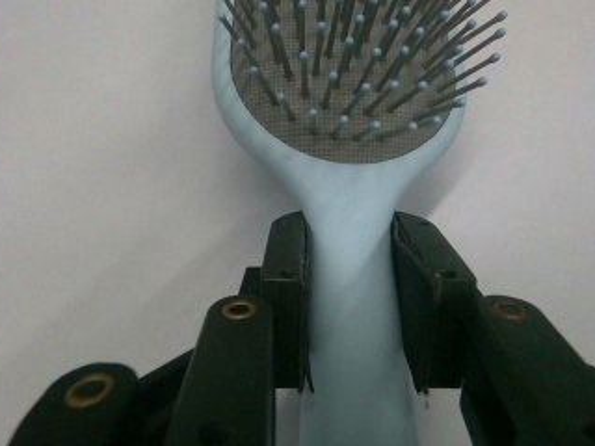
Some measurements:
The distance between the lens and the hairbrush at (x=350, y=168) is 9.0 cm.
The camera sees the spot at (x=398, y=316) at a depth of 8.9 cm.
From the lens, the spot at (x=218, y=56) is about 9.0 cm away.
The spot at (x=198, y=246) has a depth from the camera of 12.5 cm.
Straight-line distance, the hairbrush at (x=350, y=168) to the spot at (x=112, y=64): 11.4 cm.
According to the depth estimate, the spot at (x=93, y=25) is 16.1 cm from the camera.
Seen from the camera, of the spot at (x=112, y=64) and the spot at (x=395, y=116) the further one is the spot at (x=112, y=64).
